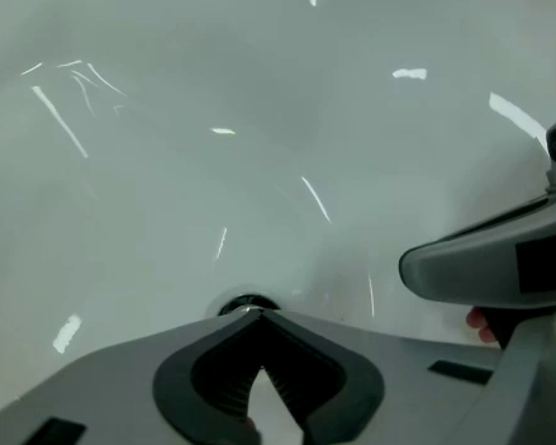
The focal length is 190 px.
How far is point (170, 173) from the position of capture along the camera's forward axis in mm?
166

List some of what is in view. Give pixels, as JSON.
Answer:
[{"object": "stopper", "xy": [245, 303]}]

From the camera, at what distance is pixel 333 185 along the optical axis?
186 millimetres

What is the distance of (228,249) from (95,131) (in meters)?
0.208

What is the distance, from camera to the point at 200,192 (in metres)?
0.170

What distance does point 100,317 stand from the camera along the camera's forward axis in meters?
0.139

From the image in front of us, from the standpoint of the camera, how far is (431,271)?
2.99 inches

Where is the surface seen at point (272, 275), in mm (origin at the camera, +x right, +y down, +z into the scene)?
(-4, 50, 175)

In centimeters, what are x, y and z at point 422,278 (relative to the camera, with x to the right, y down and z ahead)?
(6.8, 2.6, 7.9)

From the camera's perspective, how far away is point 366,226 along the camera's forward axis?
18.7 centimetres

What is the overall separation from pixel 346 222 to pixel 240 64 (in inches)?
8.08

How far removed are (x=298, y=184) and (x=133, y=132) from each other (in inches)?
7.42

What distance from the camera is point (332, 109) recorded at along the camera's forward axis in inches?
6.97

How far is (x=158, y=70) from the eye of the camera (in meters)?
0.170

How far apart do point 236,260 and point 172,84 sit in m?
0.214
